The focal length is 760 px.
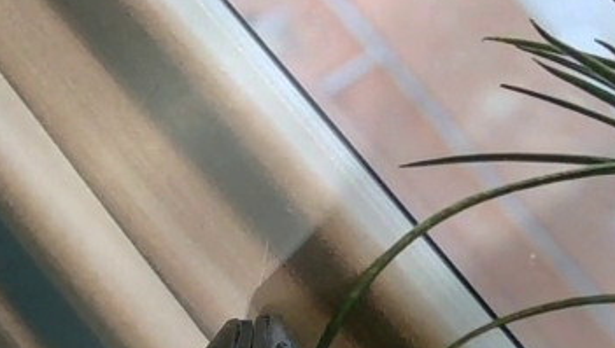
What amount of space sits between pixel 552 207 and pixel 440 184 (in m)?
0.019

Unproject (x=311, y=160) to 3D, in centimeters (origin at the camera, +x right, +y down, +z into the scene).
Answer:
(0.1, -0.2, 13.8)

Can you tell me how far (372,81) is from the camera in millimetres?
134

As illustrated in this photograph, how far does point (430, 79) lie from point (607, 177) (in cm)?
3.4

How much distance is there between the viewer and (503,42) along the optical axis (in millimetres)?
126

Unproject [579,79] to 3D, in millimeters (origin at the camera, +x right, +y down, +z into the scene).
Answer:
(44, -15, 124)

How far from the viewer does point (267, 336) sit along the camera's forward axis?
0.130 meters

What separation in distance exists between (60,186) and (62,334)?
3.3 centimetres

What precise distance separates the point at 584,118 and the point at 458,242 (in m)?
0.030

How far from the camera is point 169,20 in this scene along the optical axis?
0.142 m

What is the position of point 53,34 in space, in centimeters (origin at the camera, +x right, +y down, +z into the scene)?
(-5.0, -2.8, 14.9)

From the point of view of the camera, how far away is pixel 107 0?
144mm

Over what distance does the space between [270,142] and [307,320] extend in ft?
0.114

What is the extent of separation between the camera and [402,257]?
136 millimetres

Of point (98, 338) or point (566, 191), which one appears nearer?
point (566, 191)

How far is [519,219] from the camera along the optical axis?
130 mm

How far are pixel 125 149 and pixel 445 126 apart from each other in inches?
2.45

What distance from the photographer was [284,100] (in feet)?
0.453

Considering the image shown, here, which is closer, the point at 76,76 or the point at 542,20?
the point at 542,20

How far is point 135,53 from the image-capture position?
5.69 inches
